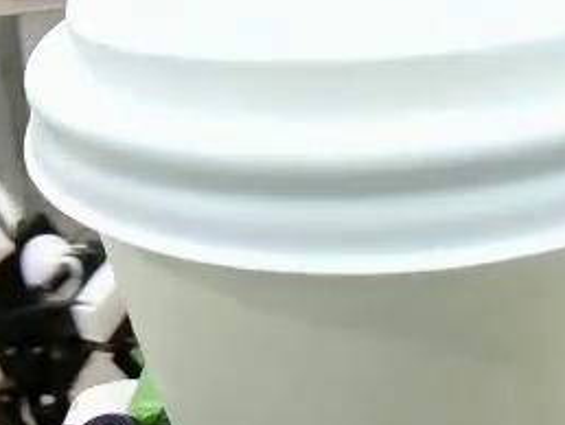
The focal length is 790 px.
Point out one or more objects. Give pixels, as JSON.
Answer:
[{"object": "cup", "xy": [388, 288]}]

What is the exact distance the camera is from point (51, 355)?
0.481 metres

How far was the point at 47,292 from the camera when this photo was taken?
0.455m

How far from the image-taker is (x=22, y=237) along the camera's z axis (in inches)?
17.80

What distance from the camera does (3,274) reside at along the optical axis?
445mm

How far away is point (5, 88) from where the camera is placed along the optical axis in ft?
6.900
